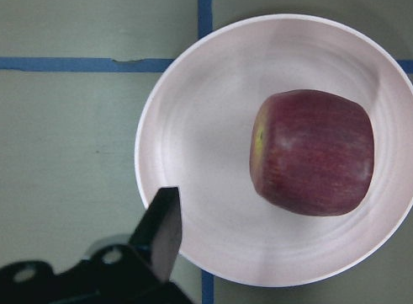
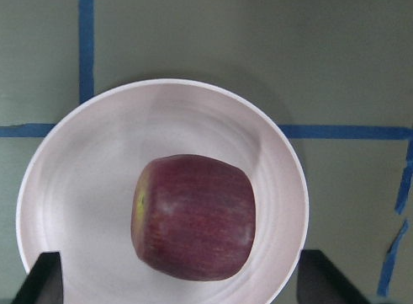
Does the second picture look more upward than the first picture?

yes

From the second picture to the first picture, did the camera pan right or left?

left

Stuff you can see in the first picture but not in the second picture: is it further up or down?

down

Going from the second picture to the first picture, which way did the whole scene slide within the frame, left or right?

right

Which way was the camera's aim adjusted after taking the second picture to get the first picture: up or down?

down

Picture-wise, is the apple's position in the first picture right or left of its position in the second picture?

right

